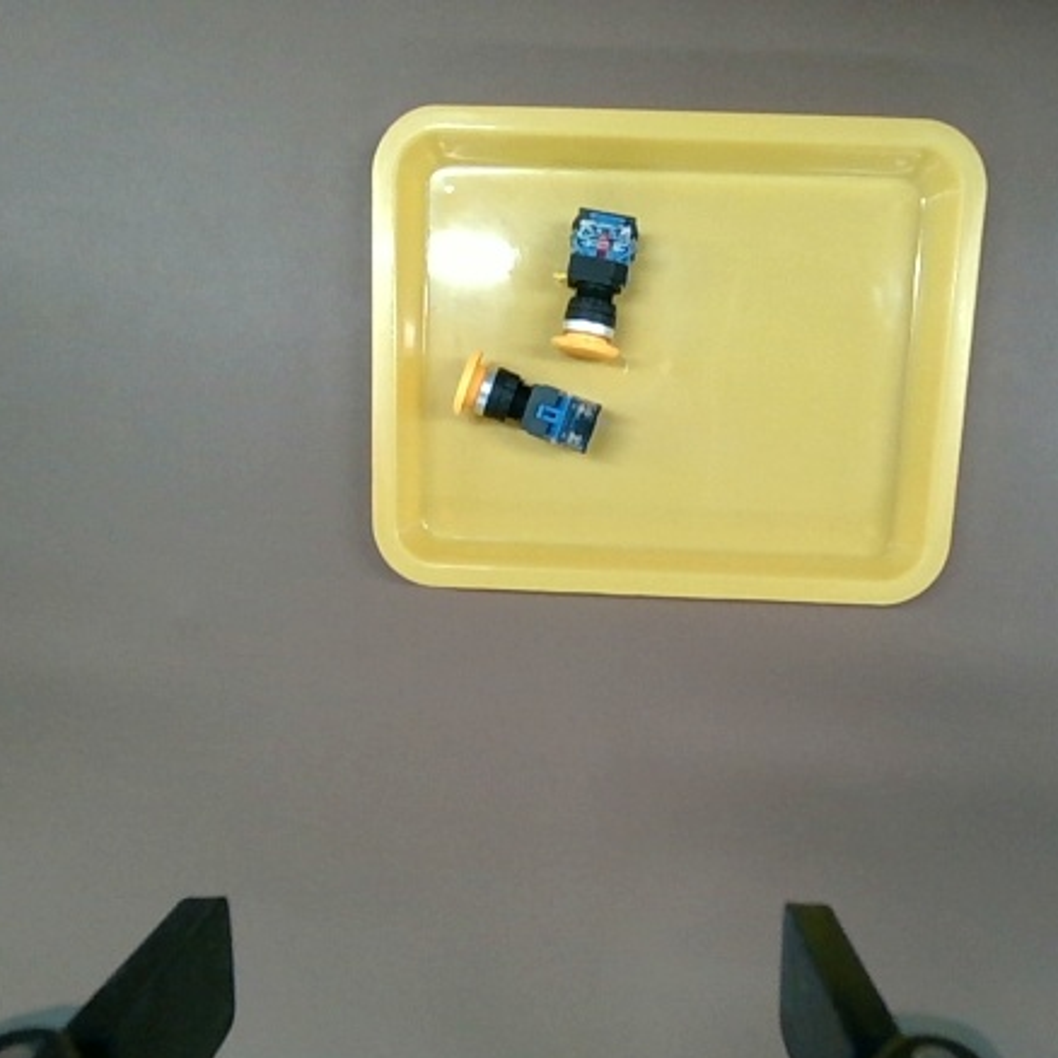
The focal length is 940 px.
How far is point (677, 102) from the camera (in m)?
0.523
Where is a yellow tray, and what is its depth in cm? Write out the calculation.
Pixel: (774, 457)
Edges: (372, 345), (966, 364)
Span in the image = √((966 − 372)² + (364 − 345)²) = 594 px
Real span ≈ 33.5 cm
Distance = focal length × real span / span in the image = 940 × 33.5 / 594 = 53.0 cm
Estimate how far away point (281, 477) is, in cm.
56.7
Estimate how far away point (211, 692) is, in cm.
59.2
